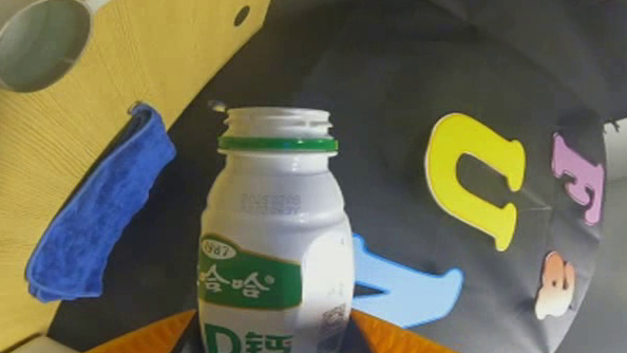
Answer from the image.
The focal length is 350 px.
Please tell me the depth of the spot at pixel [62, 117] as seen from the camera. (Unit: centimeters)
21.4 centimeters
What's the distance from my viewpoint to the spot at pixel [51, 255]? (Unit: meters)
0.238 meters
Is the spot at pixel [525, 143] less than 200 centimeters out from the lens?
yes
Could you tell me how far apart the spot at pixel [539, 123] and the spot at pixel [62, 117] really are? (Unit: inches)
36.0 inches
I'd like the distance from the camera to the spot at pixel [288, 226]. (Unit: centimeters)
10.1 centimeters
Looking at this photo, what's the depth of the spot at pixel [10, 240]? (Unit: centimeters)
18.9 centimeters
